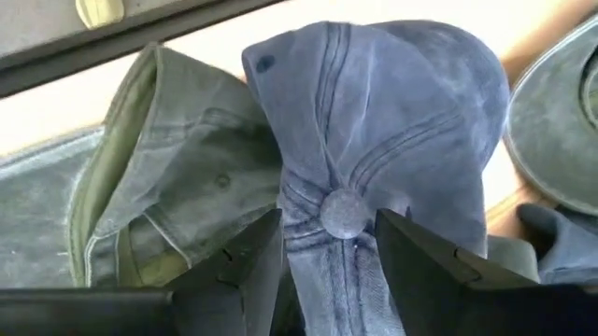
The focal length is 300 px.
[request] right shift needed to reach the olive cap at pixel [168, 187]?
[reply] No.
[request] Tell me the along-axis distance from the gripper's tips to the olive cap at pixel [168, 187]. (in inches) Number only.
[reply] 2
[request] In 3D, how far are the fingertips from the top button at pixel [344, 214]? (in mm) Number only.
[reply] 12
